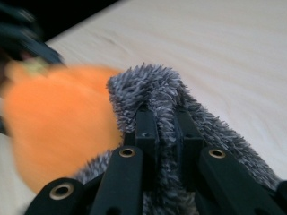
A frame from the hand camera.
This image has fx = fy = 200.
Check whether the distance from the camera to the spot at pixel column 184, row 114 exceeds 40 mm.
Yes.

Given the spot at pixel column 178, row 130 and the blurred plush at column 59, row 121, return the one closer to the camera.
The spot at pixel column 178, row 130.

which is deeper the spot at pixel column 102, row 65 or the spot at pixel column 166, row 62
The spot at pixel column 102, row 65.

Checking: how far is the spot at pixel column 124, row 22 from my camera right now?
452 mm.

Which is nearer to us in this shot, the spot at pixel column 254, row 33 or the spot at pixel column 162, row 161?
The spot at pixel column 162, row 161.

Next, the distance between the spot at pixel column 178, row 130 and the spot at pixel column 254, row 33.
274 mm.

